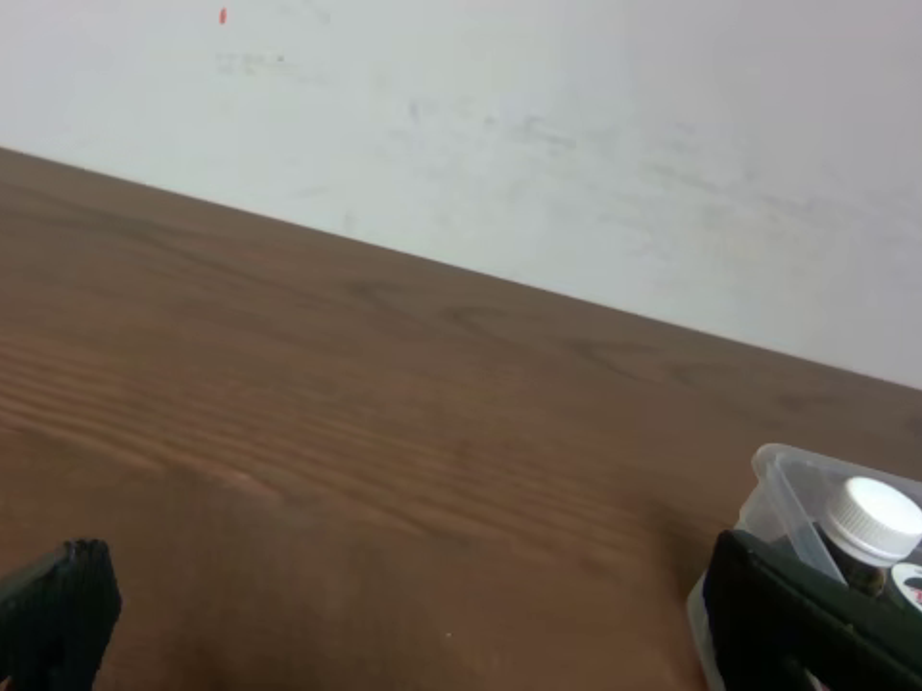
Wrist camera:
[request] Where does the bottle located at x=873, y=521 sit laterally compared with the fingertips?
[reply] 18.4 cm right.
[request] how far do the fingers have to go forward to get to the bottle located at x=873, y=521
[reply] About 11.3 cm.
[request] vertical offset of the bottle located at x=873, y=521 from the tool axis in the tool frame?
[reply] 9.3 cm down.
